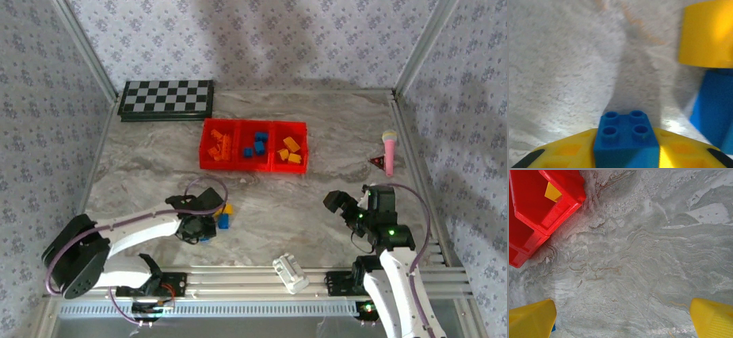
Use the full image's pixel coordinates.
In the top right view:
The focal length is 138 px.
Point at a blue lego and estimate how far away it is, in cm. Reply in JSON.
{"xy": [626, 134], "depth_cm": 7.5}
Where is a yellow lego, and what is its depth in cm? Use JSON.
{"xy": [708, 35], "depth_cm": 6.8}
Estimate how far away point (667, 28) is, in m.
0.080
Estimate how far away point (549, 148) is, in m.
0.065
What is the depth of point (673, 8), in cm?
7.7
